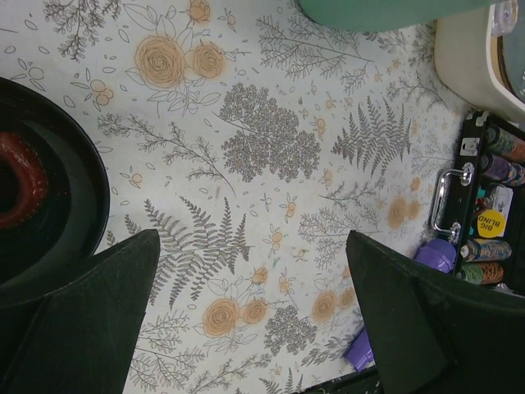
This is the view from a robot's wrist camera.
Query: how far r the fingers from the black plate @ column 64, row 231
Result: The black plate @ column 64, row 231 lies roughly 15.3 centimetres from the fingertips.
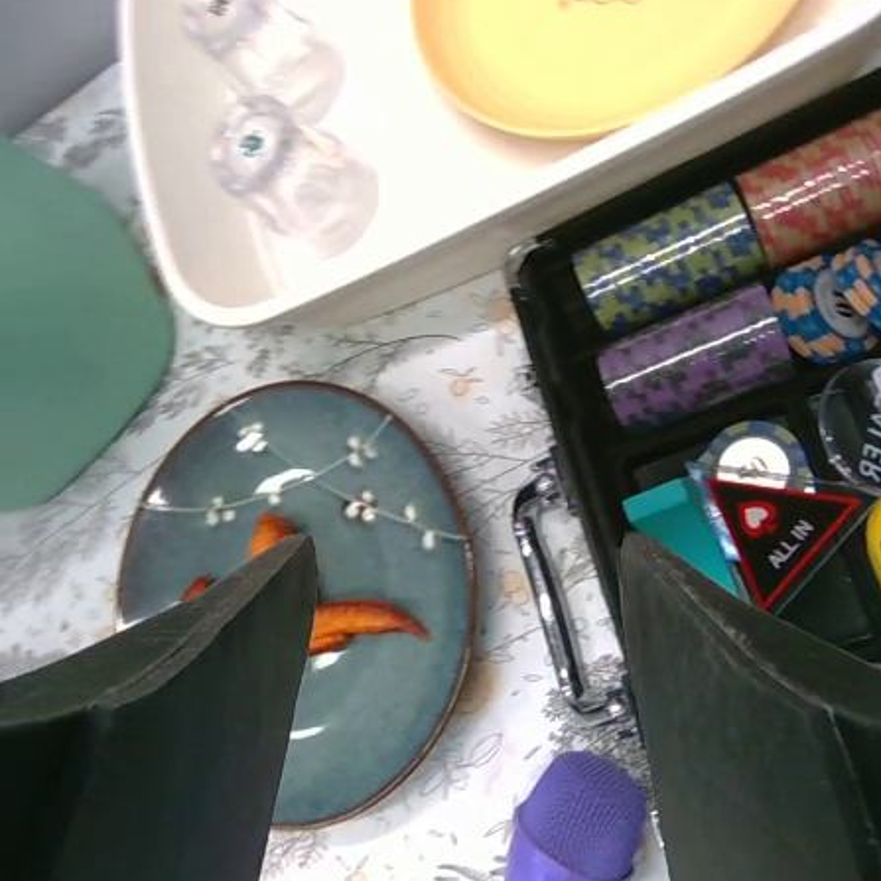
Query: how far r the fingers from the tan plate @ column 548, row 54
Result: The tan plate @ column 548, row 54 lies roughly 31.5 centimetres from the fingertips.
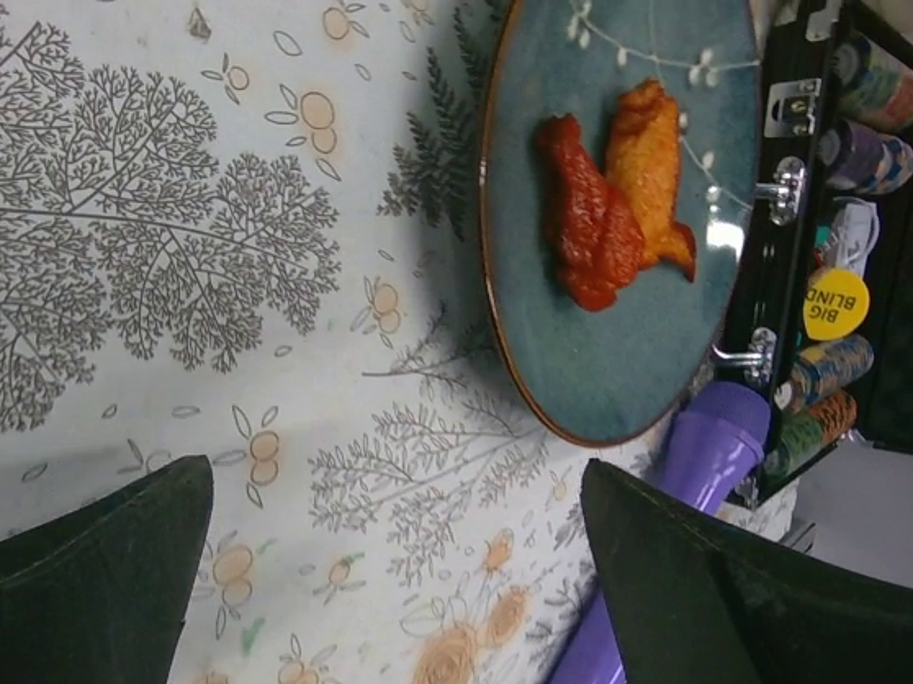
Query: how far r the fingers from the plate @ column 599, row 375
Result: The plate @ column 599, row 375 lies roughly 16.0 centimetres from the fingertips.
